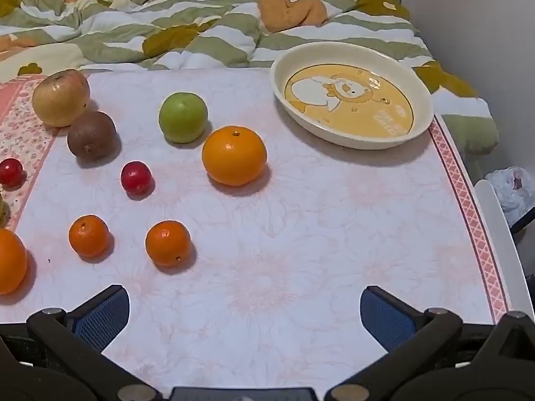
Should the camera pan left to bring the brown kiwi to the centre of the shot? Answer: yes
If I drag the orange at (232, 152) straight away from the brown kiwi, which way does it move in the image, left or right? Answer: right
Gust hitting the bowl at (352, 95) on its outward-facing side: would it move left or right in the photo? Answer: left
